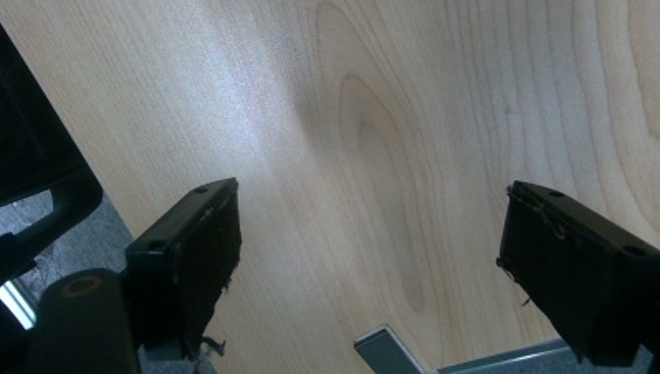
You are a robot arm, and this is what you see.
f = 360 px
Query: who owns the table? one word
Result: Unknown
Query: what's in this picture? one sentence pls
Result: A pale wood-grain surface seen between two black gripper fingers, with grey floor and a black chair-like part at the left and some metal framing at the bottom.
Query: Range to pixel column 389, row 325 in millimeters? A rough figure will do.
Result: roughly 194 millimetres
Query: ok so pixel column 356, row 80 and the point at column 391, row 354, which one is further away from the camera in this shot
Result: the point at column 391, row 354
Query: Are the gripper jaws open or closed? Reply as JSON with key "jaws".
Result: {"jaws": "open"}
